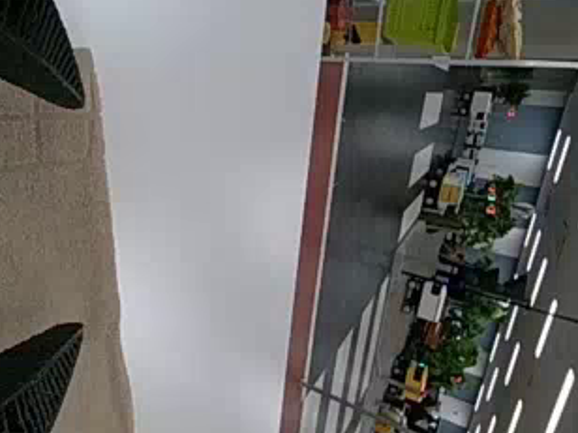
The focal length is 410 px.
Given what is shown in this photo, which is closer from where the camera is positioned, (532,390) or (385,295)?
(385,295)

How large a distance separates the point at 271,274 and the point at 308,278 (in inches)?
109.85

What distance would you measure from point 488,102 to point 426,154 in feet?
16.00

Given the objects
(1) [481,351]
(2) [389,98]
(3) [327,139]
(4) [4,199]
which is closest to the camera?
(4) [4,199]

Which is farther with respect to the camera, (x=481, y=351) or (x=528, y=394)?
(x=481, y=351)

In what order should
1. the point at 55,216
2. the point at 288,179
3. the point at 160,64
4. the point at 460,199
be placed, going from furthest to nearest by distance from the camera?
the point at 460,199 > the point at 288,179 > the point at 160,64 > the point at 55,216

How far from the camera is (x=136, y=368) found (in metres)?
0.40

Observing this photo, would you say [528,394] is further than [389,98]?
Yes

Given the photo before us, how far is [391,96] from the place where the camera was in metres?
4.45

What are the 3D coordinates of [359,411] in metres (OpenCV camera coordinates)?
(0.615, 1.740, 3.686)

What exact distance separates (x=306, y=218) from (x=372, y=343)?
4213 mm

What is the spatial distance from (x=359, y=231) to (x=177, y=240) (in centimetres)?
412.7

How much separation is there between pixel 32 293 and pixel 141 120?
6.24 inches

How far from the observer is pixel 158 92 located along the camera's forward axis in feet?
1.11

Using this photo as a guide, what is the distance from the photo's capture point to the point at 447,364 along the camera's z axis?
988.1 centimetres

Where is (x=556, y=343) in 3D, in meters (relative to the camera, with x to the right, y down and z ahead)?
(4.383, 2.111, 7.140)

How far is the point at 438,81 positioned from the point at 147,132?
742.3 cm

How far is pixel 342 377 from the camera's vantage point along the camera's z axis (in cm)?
529.0

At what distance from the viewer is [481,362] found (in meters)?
10.34

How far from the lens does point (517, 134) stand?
457.31 inches

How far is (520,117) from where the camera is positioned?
11596 mm

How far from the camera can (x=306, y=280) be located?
335.6cm

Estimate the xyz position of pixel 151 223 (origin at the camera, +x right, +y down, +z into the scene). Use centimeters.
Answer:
(-12.9, 0.7, 36.7)
